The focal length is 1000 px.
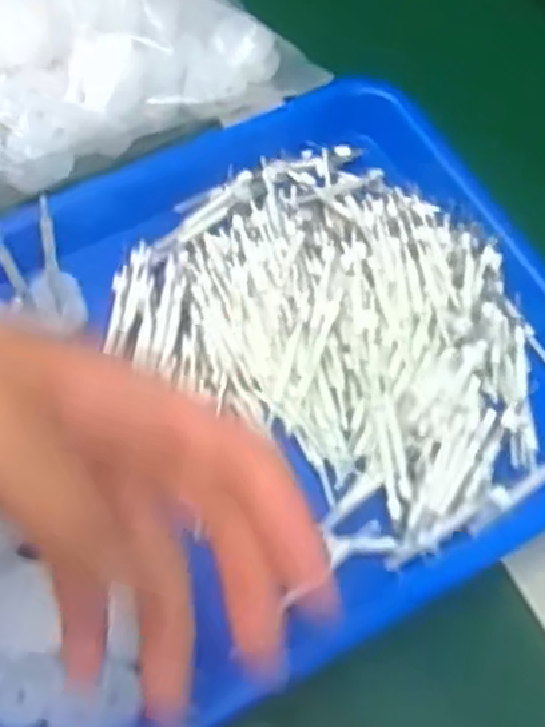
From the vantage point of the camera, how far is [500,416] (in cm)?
46.2

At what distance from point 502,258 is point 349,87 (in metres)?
0.13

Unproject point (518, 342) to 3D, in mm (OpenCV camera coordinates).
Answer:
(116, -11, 482)

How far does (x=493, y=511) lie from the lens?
0.45 meters

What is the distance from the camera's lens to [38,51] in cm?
50.6

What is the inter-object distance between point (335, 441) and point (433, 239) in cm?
11.0

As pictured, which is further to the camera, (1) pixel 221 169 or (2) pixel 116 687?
(1) pixel 221 169

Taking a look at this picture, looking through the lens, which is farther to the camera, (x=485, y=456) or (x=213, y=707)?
(x=485, y=456)

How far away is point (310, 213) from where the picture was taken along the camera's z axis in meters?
0.49

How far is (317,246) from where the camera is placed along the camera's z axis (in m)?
0.49

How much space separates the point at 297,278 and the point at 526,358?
116mm

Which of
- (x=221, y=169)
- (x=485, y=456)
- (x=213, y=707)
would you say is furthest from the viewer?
(x=221, y=169)

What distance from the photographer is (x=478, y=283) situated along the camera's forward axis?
47.6 cm

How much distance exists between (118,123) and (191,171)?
0.05 m

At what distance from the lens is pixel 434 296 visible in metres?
0.47

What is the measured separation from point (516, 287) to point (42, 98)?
0.866 ft

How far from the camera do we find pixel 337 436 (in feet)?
1.50

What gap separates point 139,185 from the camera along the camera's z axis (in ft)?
1.69

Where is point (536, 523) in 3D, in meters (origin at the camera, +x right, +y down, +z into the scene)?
(0.112, 0.066, 0.445)

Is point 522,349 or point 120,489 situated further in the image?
point 522,349

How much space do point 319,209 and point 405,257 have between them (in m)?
0.05

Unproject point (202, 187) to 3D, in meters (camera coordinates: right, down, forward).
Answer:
(-0.037, -0.093, 0.518)

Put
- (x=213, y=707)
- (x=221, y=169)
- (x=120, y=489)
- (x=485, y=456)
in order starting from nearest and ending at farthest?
(x=120, y=489)
(x=213, y=707)
(x=485, y=456)
(x=221, y=169)
